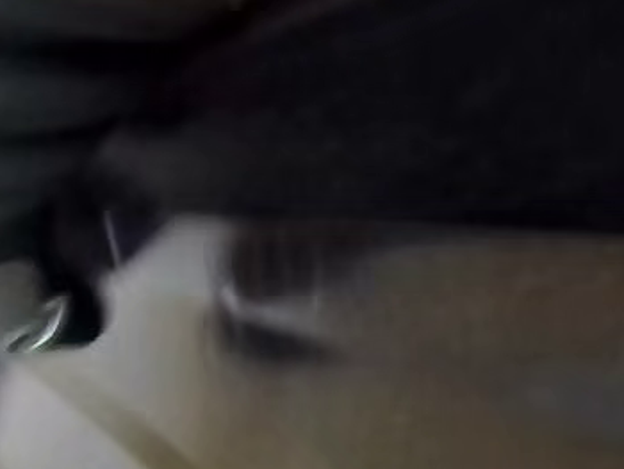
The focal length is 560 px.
Relative to the camera, is pixel (293, 264) farther off than pixel (530, 161)? (Y/N) -> Y
Figure out whether pixel (216, 466) or pixel (544, 444) is nearer the camera. Answer in a sentence. -> That would be pixel (544, 444).
What distance is pixel (498, 321) from the camera at, in meters? Roughly is fine. Answer in a sentence. -> The depth is 0.10 m.
Is distance camera to pixel (407, 143) smaller than 0.07 m? (Y/N) -> N
How far does pixel (471, 147) lie from the point of view of this shot, in meters? Roughly is fine. Tell me briefly. -> Close to 0.10 m.
